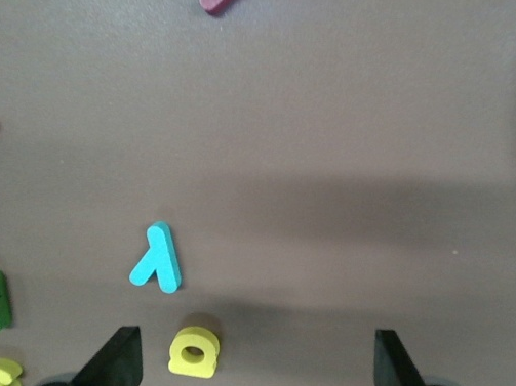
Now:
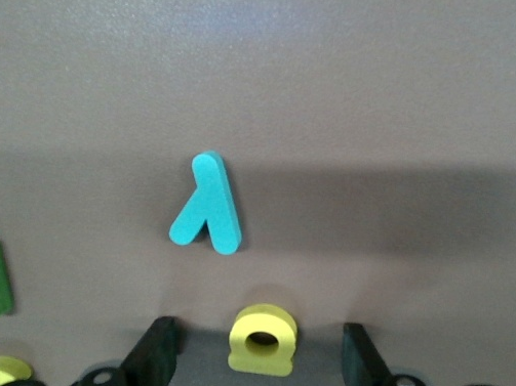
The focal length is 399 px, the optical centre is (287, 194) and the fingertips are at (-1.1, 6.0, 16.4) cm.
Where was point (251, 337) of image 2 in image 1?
[186, 350]
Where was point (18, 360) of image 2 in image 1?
[13, 362]
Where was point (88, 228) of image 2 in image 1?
[70, 269]
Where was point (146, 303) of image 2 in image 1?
[111, 323]
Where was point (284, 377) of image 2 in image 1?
[209, 378]
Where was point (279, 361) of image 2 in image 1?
[204, 367]
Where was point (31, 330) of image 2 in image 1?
[24, 340]
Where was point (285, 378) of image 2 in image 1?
[210, 379]
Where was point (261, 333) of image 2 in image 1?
[192, 347]
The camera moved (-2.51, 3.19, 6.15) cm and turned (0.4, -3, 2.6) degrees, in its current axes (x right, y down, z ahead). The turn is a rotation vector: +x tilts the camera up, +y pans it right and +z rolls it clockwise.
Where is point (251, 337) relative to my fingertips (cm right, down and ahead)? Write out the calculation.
In image 1: (186, 350)
Lens distortion: small
With the camera's turn undone = (186, 350) rotated by (-0.4, 3, -2.6) degrees = (215, 355)
Parallax in x = 215 - 251 = -36 px
Pixels from centre = 215 - 287 = -72 px
Depth = (focal length × move right - pixels from centre × move ahead) / parallax = (399 × (-2.51) - (-72) × 6.15) / (-36) = (-1001.49 - (-442.8)) / (-36) = -558.69 / (-36) = 15.5 cm
Right of the camera = (x - centre x) × depth / focal length = (251 - 287) × 15.5 / 399 = -1.4 cm
Down from the camera = (y - centre y) × depth / focal length = (337 - 194) × 15.5 / 399 = 5.6 cm
From the fingertips = (right, down, depth) - fingertips = (-1.4, 5.6, 15.5) - (-1.1, 6.0, 16.4) = (-0.3, -0.4, -0.9) cm
Would the fingertips close on that exact spot? yes
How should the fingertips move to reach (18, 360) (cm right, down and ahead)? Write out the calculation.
In image 1: (13, 362)
Lens distortion: small, but the point shifts too little to triangulate reliably
Depth ≈ 15.9 cm
Right of the camera ≈ -10.9 cm
Down from the camera ≈ 6.8 cm
From the fingertips = (right, down, depth) - fingertips = (-10.9, 6.8, 15.9) - (-1.1, 6.0, 16.4) = (-9.8, 0.8, -0.5) cm
Would the fingertips close on that exact spot? no
